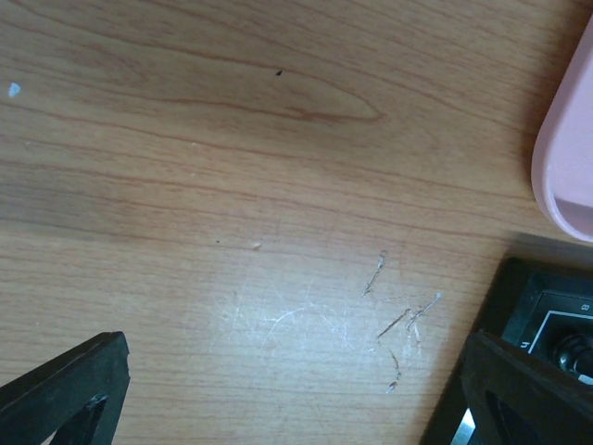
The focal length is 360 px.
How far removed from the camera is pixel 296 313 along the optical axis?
0.140 meters

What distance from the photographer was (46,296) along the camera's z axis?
0.121 m

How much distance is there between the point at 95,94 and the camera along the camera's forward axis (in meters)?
0.104

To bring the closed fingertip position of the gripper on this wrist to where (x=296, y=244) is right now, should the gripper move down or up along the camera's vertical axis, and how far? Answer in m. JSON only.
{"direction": "up", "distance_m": 0.027}

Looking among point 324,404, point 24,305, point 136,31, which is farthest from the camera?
point 324,404

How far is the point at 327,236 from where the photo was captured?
0.132m

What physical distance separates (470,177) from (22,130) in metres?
0.147

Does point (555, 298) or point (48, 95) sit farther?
point (555, 298)

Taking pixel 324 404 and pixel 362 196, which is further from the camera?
pixel 324 404

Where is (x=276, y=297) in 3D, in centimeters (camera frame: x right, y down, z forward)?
(-0.6, 2.7, 13.6)

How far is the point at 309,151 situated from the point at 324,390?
0.102 m

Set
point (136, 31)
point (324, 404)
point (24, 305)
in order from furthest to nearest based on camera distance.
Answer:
point (324, 404) → point (24, 305) → point (136, 31)

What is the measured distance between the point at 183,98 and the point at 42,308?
3.37 inches

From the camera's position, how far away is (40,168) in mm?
108

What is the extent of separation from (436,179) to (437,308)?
0.183ft

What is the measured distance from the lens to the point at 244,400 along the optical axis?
15.0cm

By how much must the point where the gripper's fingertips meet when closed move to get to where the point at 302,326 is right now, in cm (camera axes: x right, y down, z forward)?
(0.3, 0.6, 4.7)

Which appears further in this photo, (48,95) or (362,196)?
(362,196)

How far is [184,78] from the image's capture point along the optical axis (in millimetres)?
107

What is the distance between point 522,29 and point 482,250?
0.262ft

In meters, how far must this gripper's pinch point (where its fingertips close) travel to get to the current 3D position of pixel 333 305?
0.049

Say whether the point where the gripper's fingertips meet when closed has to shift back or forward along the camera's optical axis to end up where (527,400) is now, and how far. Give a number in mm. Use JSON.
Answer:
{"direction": "back", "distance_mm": 26}

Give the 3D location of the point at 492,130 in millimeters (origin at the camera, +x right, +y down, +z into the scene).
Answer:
(72, -34, 129)

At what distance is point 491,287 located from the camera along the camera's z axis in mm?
152

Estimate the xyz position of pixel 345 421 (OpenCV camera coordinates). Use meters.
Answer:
(0.024, 0.090, 0.164)

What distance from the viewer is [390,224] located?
13.4 cm

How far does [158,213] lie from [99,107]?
3.6cm
